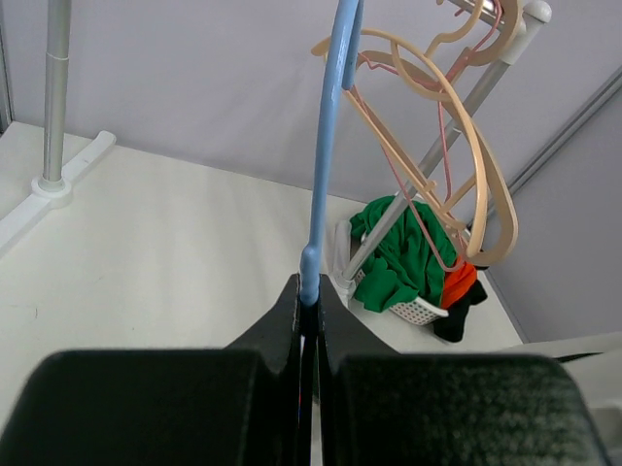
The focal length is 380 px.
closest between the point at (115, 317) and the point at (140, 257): The point at (115, 317)
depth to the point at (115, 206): 66.2 cm
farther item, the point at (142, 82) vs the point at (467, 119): The point at (142, 82)
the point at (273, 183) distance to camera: 89.5 cm
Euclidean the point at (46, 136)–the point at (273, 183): 46.0 cm
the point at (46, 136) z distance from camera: 53.6 cm
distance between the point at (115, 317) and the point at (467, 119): 52.0 cm
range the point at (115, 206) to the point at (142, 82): 23.7 cm
